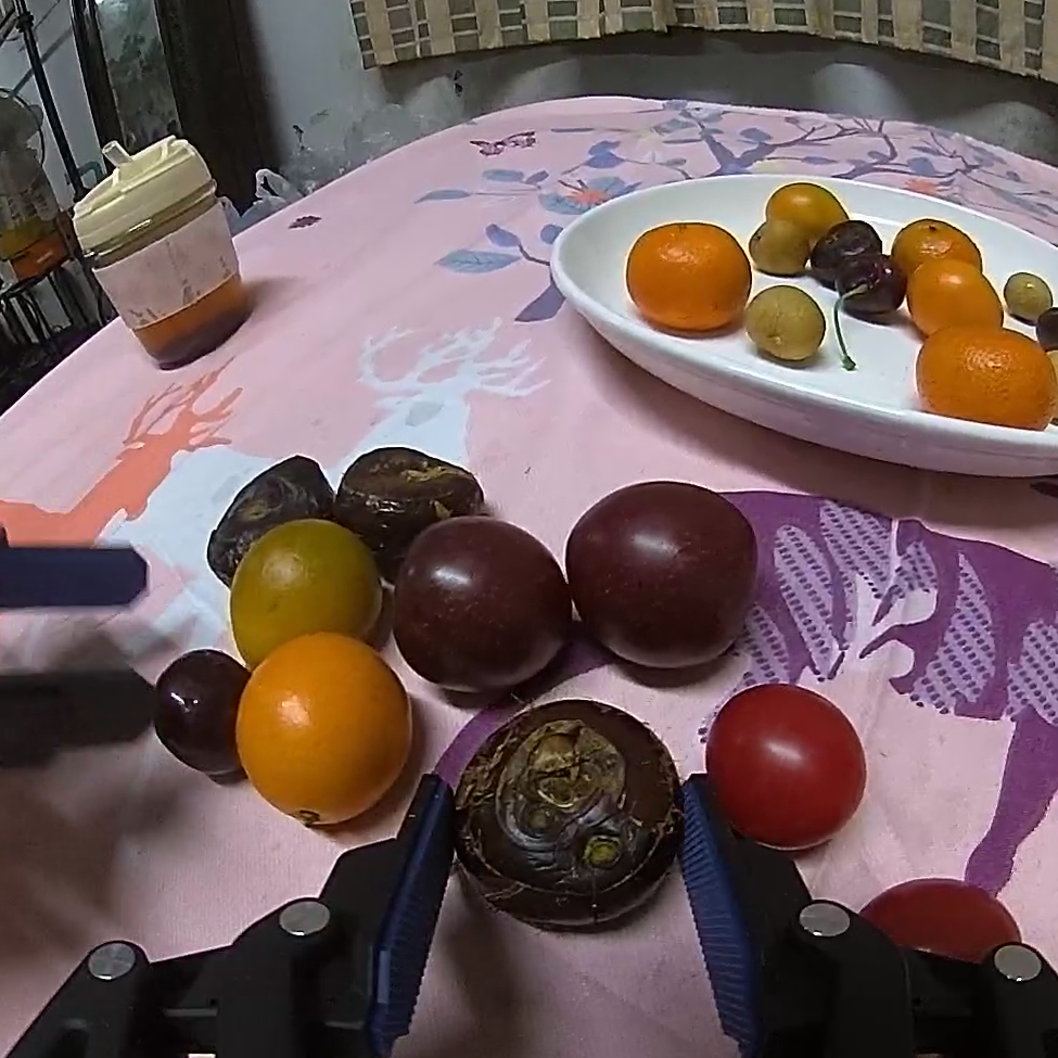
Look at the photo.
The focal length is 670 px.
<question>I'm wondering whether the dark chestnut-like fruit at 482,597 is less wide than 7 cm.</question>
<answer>yes</answer>
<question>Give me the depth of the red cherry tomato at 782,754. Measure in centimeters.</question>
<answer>10.8 cm, roughly.</answer>
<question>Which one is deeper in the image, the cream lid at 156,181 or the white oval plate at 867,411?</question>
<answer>The cream lid lies farther out.</answer>
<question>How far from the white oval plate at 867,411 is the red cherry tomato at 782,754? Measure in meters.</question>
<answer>The distance is about 0.086 m.</answer>
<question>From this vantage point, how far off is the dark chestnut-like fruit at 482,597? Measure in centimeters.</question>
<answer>It's 13.3 cm away.</answer>
